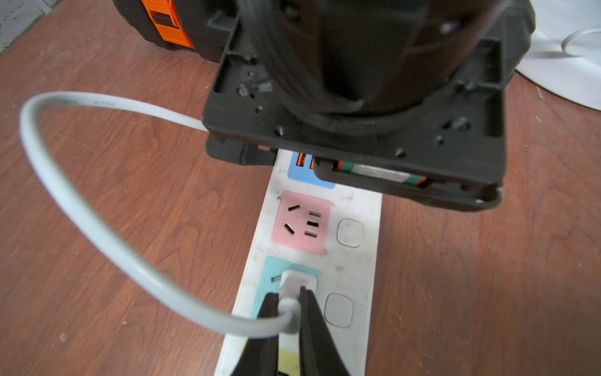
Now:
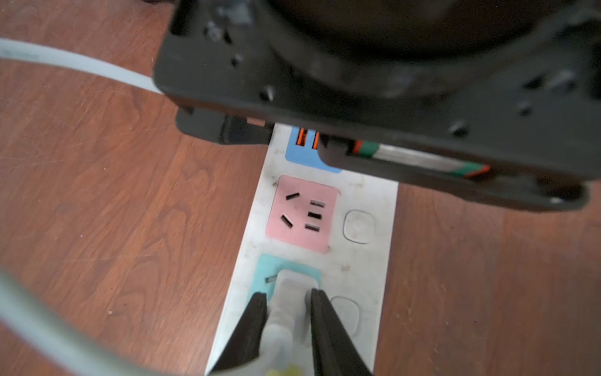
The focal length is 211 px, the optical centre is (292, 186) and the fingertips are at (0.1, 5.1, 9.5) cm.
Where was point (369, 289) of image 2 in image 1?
[360, 285]
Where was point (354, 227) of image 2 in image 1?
[346, 233]
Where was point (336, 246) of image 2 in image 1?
[331, 249]
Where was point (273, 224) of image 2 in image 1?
[277, 231]
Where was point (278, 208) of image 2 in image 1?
[282, 218]
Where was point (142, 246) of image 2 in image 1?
[157, 259]
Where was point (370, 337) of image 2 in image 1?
[362, 329]
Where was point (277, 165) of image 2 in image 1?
[280, 182]
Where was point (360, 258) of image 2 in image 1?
[352, 260]
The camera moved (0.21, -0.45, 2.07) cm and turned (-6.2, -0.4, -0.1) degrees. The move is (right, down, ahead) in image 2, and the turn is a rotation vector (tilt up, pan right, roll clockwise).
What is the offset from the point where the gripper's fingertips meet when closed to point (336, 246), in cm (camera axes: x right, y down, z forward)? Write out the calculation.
Same point in image 1: (331, 249)
Lens distortion: small, but non-square pixels can throw off triangulation
Estimated depth ≈ 11.3 cm
Right of the camera ≈ 2.4 cm
Down from the camera ≈ 3.0 cm
From the fingertips = (right, down, depth) - fingertips = (2.4, 3.0, 11.3) - (0.1, 5.1, 9.5) = (2.3, -2.1, 1.8) cm
Between the fingers? no
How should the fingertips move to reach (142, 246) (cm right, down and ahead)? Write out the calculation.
Same point in image 1: (157, 259)
Lens distortion: small
Corrected for the turn = (157, 259) rotated by (6.2, 0.4, 0.1) degrees = (163, 234)
Disparity in x = 163 - 142 = 21 px
Pixels from centre = 163 - 292 = -129 px
Depth = (focal length * move right - pixels from centre * move ahead) / disparity = (211 * 0.21 - (-129) * 2.07) / 21 = (44.31 - (-267.03)) / 21 = 311.34 / 21 = 14.8 cm
Right of the camera ≈ -10.5 cm
Down from the camera ≈ 3.9 cm
From the fingertips = (right, down, depth) - fingertips = (-10.5, 3.9, 14.8) - (0.1, 5.1, 9.5) = (-10.6, -1.2, 5.3) cm
Between the fingers? no
